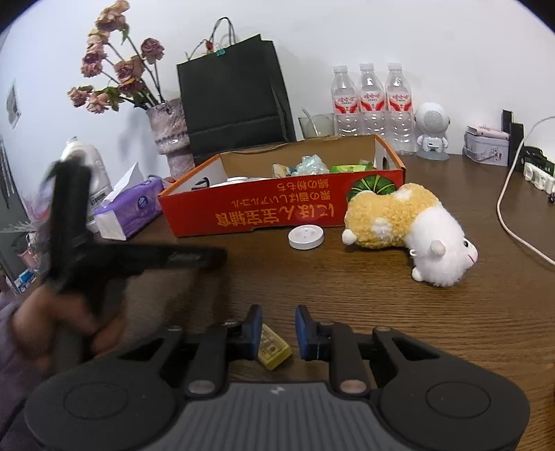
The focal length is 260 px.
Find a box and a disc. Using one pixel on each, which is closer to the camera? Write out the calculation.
Box: at (243, 208), depth ≈ 32.2 cm
Disc: at (306, 237), depth ≈ 29.1 cm
Depths: 29.1 < 32.2
Closer: disc
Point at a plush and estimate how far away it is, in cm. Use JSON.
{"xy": [409, 229], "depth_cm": 22.1}
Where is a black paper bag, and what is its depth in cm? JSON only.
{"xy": [232, 94], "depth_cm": 51.5}
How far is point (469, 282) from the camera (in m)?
0.19
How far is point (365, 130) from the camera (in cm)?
53.6
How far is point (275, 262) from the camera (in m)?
0.28
